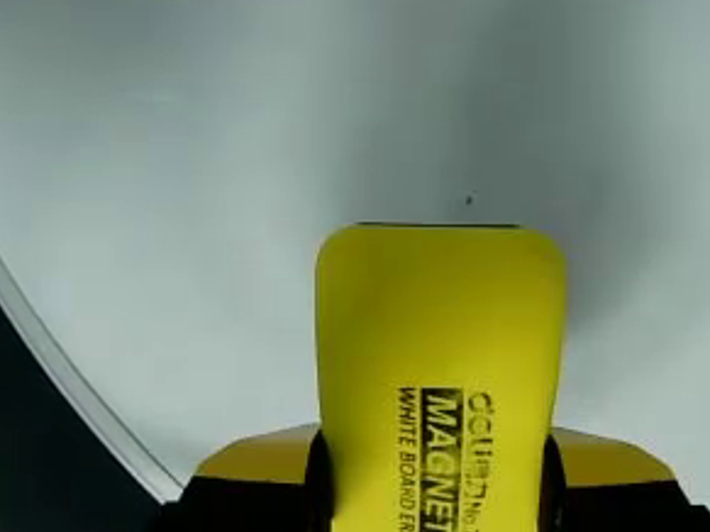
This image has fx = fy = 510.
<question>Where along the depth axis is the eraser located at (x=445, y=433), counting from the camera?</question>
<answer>Estimated at 9.1 cm.</answer>
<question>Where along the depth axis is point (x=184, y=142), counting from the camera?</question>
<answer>Estimated at 17.7 cm.</answer>
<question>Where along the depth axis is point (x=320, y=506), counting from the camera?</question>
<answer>Estimated at 9.0 cm.</answer>
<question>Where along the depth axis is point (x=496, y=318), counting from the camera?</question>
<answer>Estimated at 9.0 cm.</answer>
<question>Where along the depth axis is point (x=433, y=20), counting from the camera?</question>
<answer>Estimated at 15.5 cm.</answer>
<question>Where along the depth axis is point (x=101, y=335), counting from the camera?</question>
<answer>Estimated at 19.2 cm.</answer>
